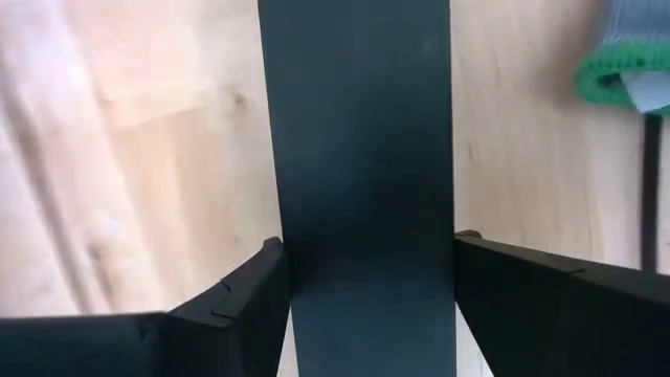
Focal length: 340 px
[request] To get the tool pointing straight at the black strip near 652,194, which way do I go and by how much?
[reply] Jog 9.8 centimeters to the right and 1.4 centimeters up.
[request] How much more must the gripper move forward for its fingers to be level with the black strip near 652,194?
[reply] Roughly 1.2 centimeters ahead of the tips.
